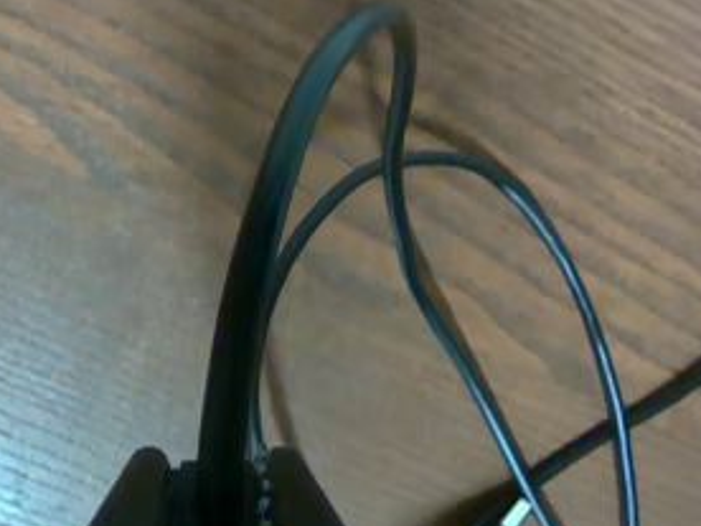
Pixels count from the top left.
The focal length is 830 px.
The camera sees the surface at (39, 298) at a depth of 0.237 m.
The surface at (328, 235) is at a depth of 0.261 m.
Seen from the camera, the surface at (481, 151) lies at a depth of 0.275 m.
Measured in 3D, the distance from the surface at (328, 382) to the surface at (333, 21) is 0.114 m.
